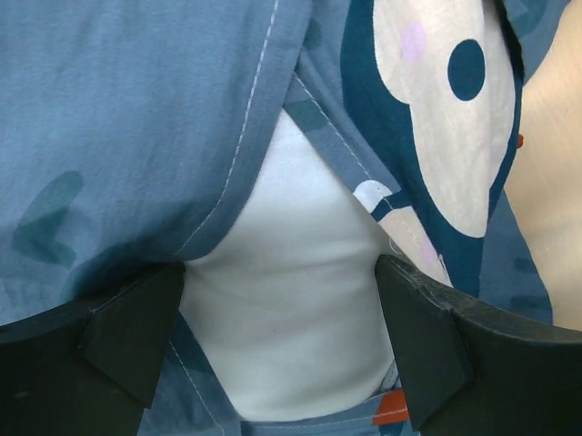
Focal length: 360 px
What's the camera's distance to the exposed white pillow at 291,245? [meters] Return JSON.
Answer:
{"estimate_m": 0.132}
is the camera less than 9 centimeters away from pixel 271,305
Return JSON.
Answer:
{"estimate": false}
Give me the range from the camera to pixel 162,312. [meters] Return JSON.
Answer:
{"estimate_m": 0.125}
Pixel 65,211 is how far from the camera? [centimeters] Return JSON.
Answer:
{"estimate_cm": 10.4}
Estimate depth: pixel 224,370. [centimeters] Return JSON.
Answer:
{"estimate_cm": 15.4}
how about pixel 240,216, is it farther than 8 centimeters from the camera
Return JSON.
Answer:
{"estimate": true}
